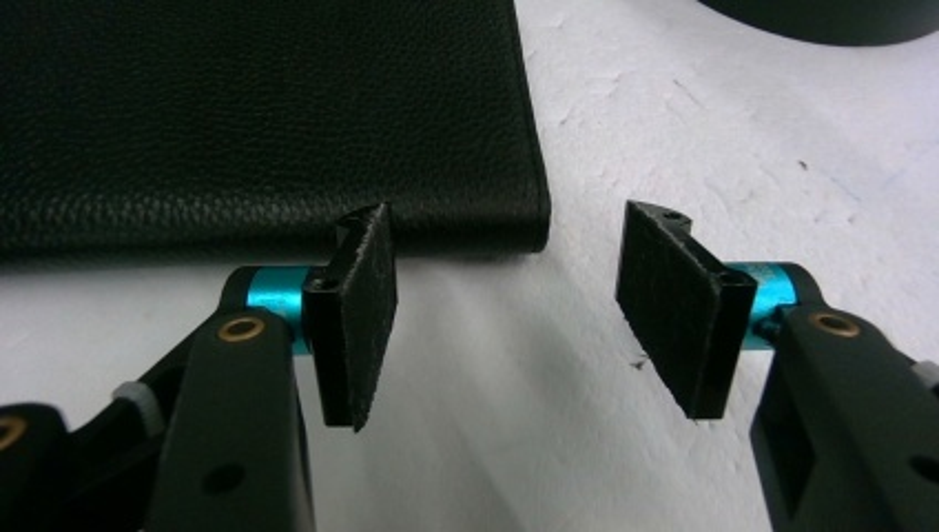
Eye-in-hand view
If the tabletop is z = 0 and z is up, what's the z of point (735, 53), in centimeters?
0.0 cm
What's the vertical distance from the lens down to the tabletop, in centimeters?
11.1 cm
